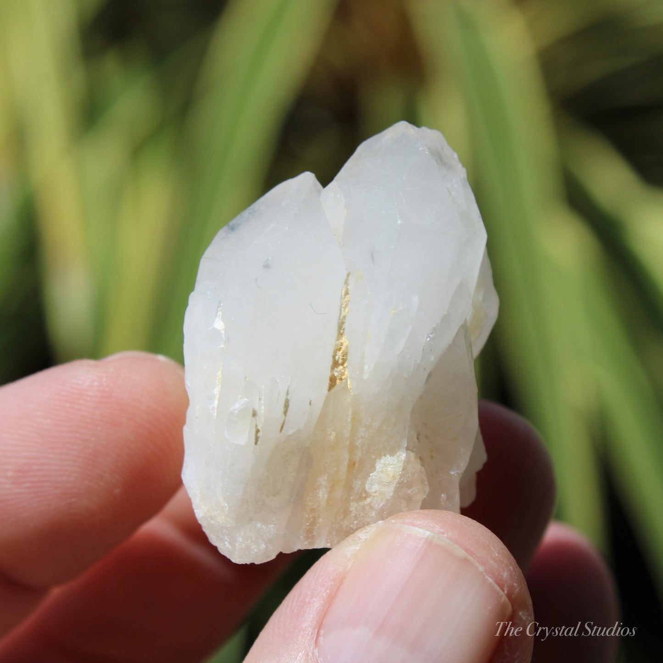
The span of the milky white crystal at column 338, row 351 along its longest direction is 0.039 metres.
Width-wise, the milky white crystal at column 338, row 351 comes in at 0.026 metres.
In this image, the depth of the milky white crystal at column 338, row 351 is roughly 0.088 metres.
